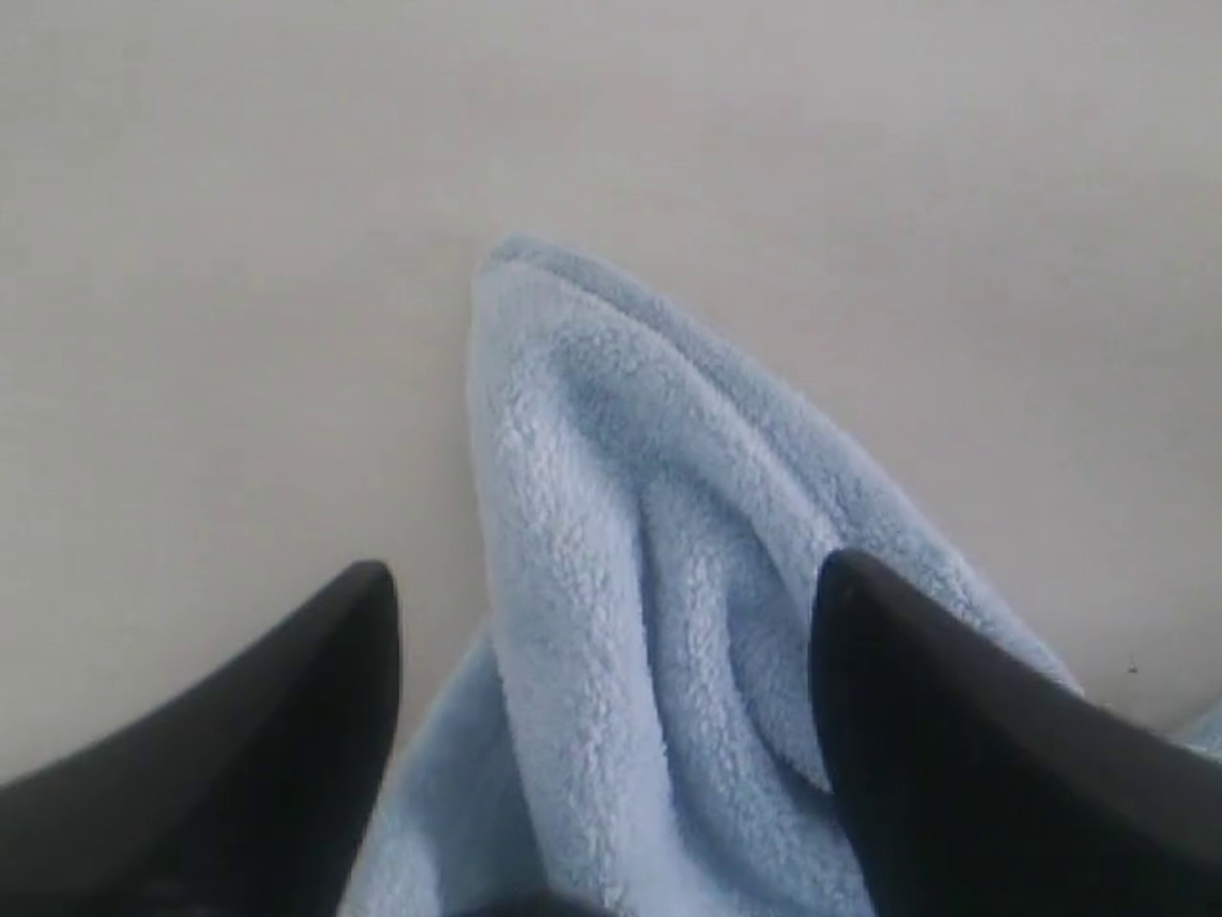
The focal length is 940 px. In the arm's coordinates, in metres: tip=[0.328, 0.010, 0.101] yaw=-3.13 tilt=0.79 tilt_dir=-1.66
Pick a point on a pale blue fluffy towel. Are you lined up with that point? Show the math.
Pale blue fluffy towel: pixel (617, 753)
Where the gripper would land if it went straight down: (571, 739)
Gap right in the picture ~ 0.010 m
Gap up in the picture ~ -0.002 m
Picture right, in the arm's axes = (cos(yaw), sin(yaw)) = (cos(-3.13), sin(-3.13)) = (-1.000, -0.012)
Picture up, in the arm's axes = (-sin(yaw), cos(yaw)) = (0.012, -1.000)
Move = gap right * picture right + gap up * picture up = 0.010 * (-1.000, -0.012) + (-0.002) * (0.012, -1.000) = (-0.010, 0.002) m
Goal = tip + move = (0.328, 0.010) + (-0.010, 0.002) = (0.318, 0.012) m
Distance to move = sqrt((-0.010)**2 + 0.002**2) = 0.010 m
Lined up (within 0.02 m)? 0.010 < 0.02, so yes
